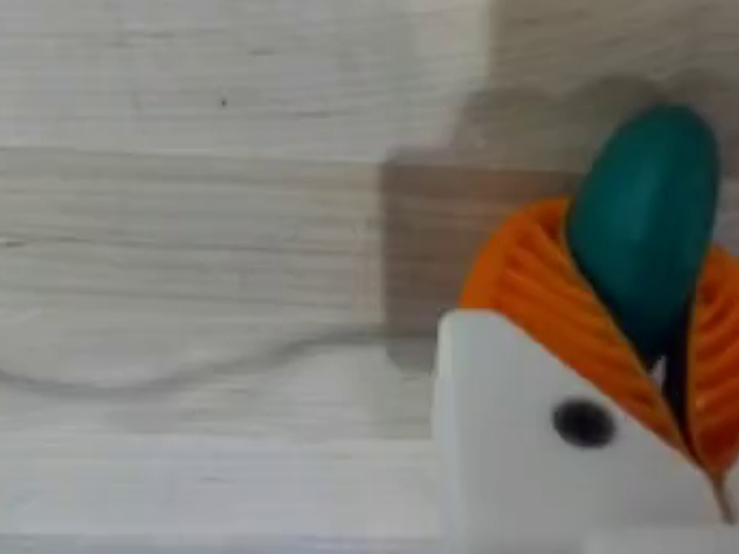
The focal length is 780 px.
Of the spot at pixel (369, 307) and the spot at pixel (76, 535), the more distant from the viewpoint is the spot at pixel (76, 535).
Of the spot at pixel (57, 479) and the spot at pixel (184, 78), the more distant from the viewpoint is the spot at pixel (57, 479).
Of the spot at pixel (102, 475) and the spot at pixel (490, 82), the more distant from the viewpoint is the spot at pixel (102, 475).
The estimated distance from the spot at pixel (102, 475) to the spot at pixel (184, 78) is 5 inches.
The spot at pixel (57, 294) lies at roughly 8 inches from the camera.
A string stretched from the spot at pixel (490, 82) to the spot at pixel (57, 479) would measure 7 inches.
